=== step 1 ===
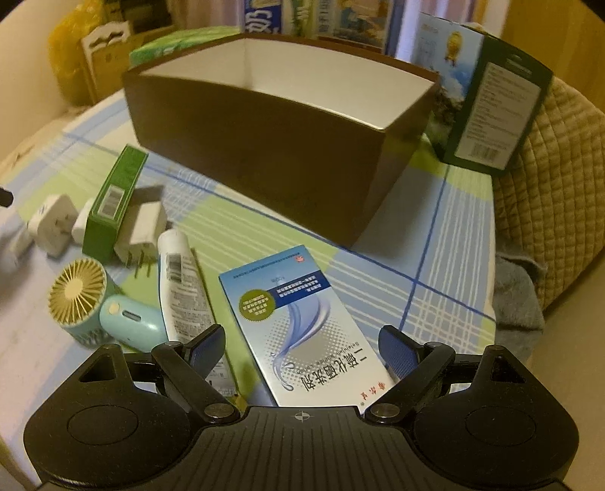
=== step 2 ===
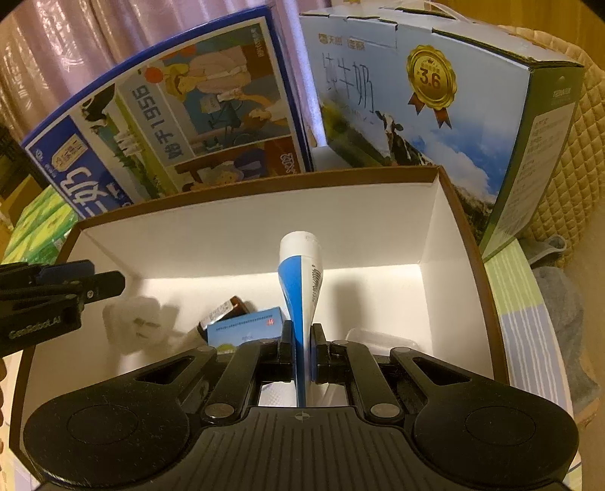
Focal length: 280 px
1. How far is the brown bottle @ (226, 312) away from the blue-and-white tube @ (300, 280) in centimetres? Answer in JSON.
{"result_cm": 12.3}
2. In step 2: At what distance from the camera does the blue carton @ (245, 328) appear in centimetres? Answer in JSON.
{"result_cm": 21.2}
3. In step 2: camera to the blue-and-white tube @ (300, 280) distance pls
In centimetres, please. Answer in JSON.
{"result_cm": 14.0}
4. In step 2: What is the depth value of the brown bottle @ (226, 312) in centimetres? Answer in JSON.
{"result_cm": 23.9}
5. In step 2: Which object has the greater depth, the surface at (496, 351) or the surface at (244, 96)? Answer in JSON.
{"result": "surface at (244, 96)"}
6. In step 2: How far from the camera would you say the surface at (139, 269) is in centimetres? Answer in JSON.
{"result_cm": 29.5}
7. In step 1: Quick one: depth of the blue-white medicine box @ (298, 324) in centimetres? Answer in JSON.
{"result_cm": 16.3}
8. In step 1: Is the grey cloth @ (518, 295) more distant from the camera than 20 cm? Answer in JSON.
{"result": true}
